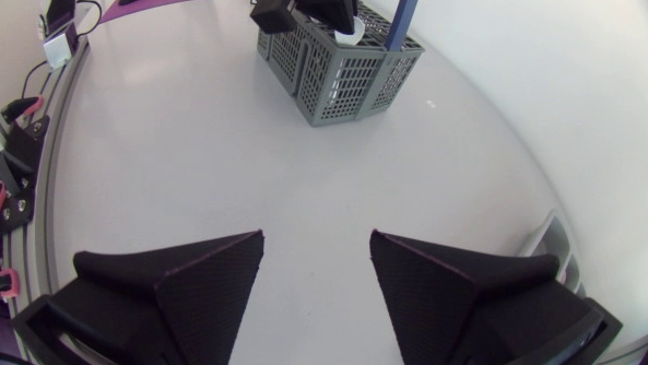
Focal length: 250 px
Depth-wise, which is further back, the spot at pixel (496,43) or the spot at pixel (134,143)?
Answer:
spot at pixel (496,43)
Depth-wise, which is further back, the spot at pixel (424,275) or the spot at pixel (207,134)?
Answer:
spot at pixel (207,134)
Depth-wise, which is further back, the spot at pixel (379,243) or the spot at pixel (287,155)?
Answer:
spot at pixel (287,155)
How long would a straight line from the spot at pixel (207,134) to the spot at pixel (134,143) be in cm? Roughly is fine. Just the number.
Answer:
10
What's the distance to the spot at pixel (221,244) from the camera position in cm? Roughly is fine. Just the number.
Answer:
8
